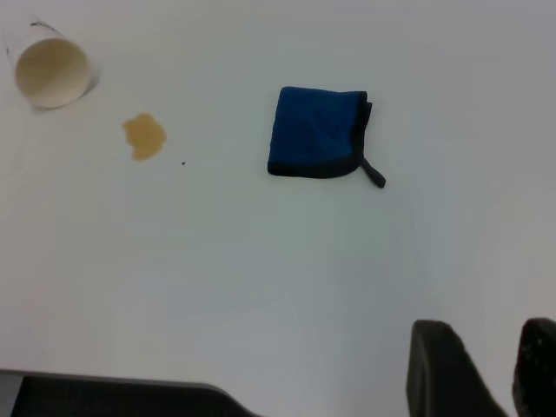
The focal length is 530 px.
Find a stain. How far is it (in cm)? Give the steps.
Location: (144, 137)
Edge pixels: (127, 142), (164, 128)
Span in pixels = √((164 - 127)² + (142 - 128)²) = 40 px
Actual span ≈ 4.6 cm
Depth = focal length · actual span / span in pixels = 530 · 4.6 / 40 = 61.0 cm
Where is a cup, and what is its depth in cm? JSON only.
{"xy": [50, 70], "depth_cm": 62.9}
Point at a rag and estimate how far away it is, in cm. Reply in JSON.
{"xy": [314, 131], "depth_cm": 59.6}
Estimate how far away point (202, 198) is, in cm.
56.8
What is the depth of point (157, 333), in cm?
49.0
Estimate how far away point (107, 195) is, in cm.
57.4
